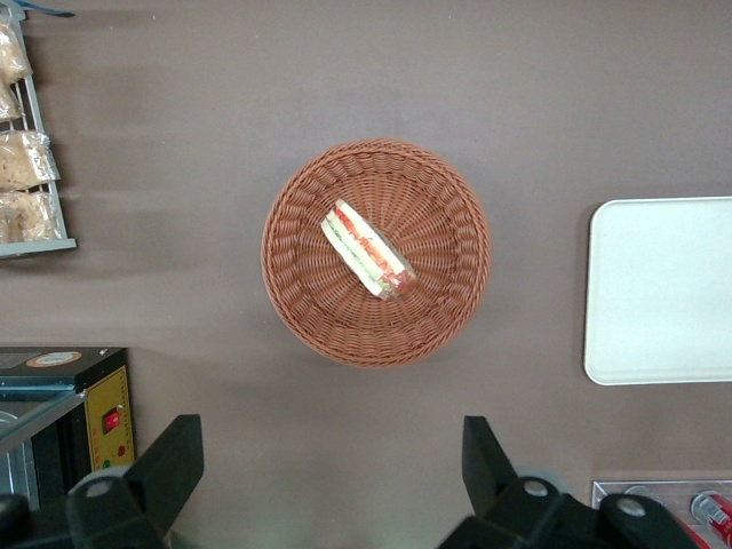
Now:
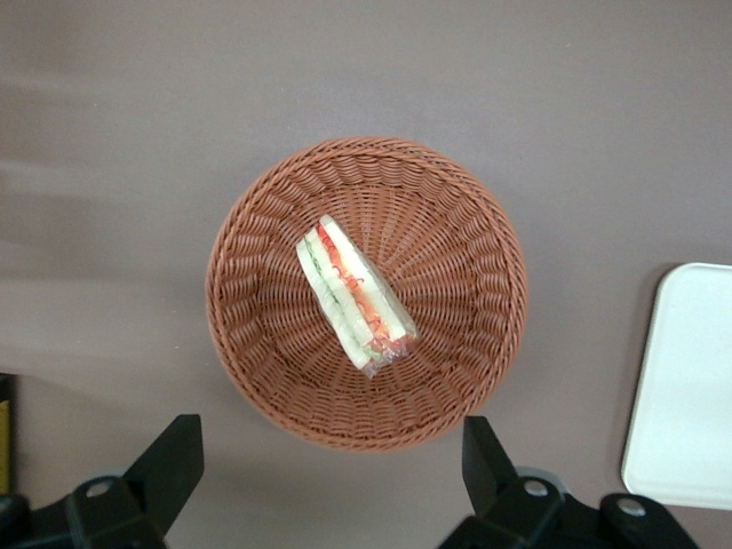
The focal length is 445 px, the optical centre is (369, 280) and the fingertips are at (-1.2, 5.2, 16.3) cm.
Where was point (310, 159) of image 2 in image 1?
[324, 161]
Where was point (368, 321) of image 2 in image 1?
[378, 264]
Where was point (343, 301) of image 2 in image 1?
[360, 254]
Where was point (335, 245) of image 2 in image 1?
[349, 218]
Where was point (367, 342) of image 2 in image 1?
[379, 277]
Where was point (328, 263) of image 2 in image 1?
[346, 231]
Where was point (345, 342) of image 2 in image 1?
[365, 280]
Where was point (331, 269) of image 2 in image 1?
[348, 235]
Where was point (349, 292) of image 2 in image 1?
[363, 248]
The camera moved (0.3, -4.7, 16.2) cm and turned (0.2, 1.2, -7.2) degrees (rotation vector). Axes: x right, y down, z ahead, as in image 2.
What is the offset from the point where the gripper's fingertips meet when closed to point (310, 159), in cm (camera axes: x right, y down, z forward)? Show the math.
In image 1: (324, 161)
Lens distortion: small
With the camera's turn undone = (324, 161) rotated by (-0.2, -1.2, 7.2) degrees = (330, 157)
Shift in x = 330 - 310 = 20 px
Pixels from centre = 330 - 369 = -39 px
Depth = (focal length * move right - pixels from centre * move ahead) / shift = (445 * 0.3 - (-39) * 16.2) / 20 = (133.5 - (-631.8)) / 20 = 765.3 / 20 = 38.3 cm
Right of the camera = (x - centre x) * depth / focal length = (310 - 369) * 38.3 / 445 = -5.1 cm
Down from the camera = (y - centre y) * depth / focal length = (159 - 280) * 38.3 / 445 = -10.4 cm
From the fingertips = (right, down, depth) - fingertips = (-5.1, -10.4, 38.3) - (-1.2, 5.2, 16.3) = (-3.9, -15.6, 22.0) cm
Is that point where the fingertips would close? no
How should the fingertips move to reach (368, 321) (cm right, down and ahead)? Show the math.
In image 1: (378, 264)
Lens distortion: small
With the camera's turn undone = (378, 264) rotated by (-0.2, -1.2, 7.2) degrees = (371, 266)
Shift in y = 266 - 321 = -55 px
Pixels from centre = 266 - 280 = -14 px
Depth = (focal length * move down - pixels from centre * move ahead) / shift = (445 * (-4.7) - (-14) * 16.2) / (-55) = (-2091.5 - (-226.8)) / (-55) = -1864.7 / (-55) = 33.9 cm
Right of the camera = (x - centre x) * depth / focal length = (368 - 369) * 33.9 / 445 = -0.1 cm
Down from the camera = (y - centre y) * depth / focal length = (321 - 280) * 33.9 / 445 = 3.1 cm
From the fingertips = (right, down, depth) - fingertips = (-0.1, 3.1, 33.9) - (-1.2, 5.2, 16.3) = (1.1, -2.1, 17.6) cm
Is that point where the fingertips would close? no
